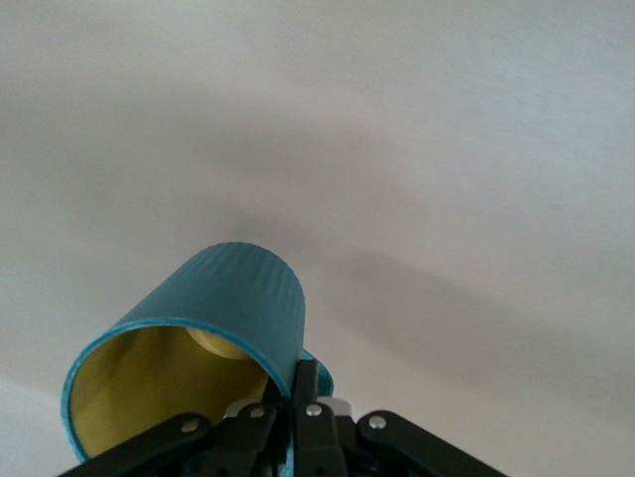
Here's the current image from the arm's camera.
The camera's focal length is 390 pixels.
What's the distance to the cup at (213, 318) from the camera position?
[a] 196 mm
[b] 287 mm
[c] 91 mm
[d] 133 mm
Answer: [d] 133 mm
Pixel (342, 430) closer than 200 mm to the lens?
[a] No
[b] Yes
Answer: [b] Yes
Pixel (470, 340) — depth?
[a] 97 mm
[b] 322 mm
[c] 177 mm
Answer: [b] 322 mm
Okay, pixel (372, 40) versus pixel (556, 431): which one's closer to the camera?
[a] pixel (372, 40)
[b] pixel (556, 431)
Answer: [a] pixel (372, 40)
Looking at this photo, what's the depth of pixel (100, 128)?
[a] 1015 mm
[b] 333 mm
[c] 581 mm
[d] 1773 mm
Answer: [b] 333 mm
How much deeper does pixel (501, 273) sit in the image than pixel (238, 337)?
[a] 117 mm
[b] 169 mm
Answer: [b] 169 mm
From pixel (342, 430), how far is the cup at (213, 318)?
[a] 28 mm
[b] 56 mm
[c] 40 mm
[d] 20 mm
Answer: [b] 56 mm
